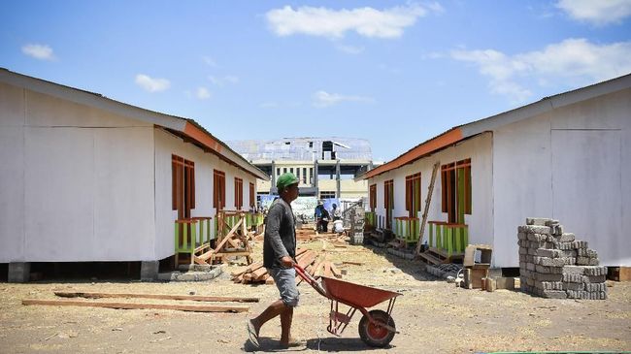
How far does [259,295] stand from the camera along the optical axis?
9.55 m

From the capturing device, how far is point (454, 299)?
358 inches

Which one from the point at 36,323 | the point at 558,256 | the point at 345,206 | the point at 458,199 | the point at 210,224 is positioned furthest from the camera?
the point at 345,206

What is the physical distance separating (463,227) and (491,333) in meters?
5.83

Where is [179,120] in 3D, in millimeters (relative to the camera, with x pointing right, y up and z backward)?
(-2487, 1027, -10453)

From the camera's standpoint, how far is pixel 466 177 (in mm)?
12930

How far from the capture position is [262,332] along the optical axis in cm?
675

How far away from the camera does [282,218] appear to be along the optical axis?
590cm

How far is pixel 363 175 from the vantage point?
28.8 m

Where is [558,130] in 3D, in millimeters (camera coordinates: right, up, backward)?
(4808, 921, -11336)

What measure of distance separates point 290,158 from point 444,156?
3408 centimetres

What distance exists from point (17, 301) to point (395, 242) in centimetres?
1276

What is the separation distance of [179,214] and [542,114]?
8033 millimetres

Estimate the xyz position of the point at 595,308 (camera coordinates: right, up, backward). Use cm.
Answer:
(405, -191, -829)

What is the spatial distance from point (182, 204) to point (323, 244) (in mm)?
8423

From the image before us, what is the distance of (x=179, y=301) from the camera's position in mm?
8758

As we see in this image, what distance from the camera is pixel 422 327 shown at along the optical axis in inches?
279

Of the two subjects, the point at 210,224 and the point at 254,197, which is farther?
the point at 254,197

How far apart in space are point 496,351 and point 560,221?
630 centimetres

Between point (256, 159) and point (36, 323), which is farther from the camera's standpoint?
point (256, 159)

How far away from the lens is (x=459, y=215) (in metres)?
13.4

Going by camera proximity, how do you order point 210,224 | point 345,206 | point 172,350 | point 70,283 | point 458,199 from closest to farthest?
point 172,350, point 70,283, point 458,199, point 210,224, point 345,206

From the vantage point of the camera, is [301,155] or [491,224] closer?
[491,224]
